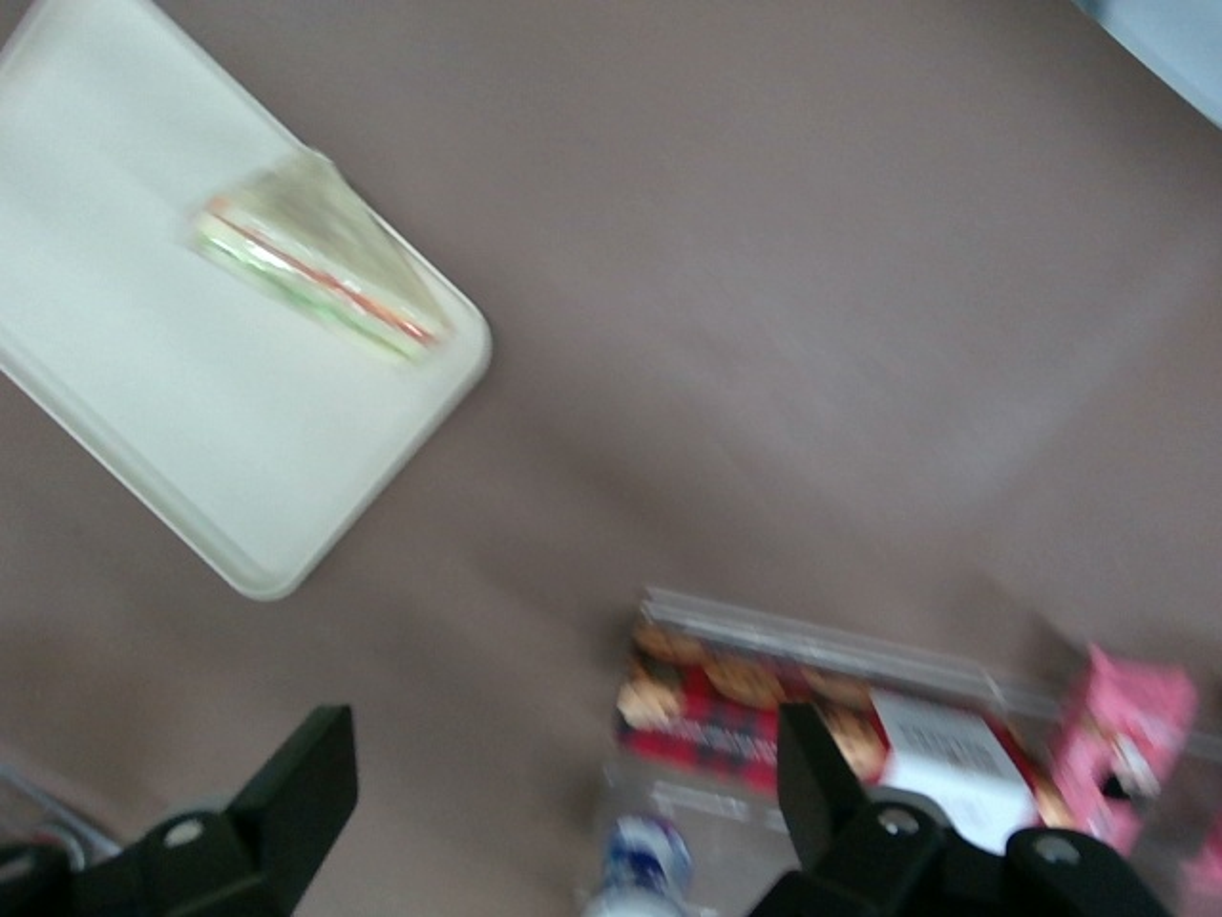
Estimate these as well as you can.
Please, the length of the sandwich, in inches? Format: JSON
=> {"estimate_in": 5.4}
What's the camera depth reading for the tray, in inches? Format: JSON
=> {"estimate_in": 20.4}
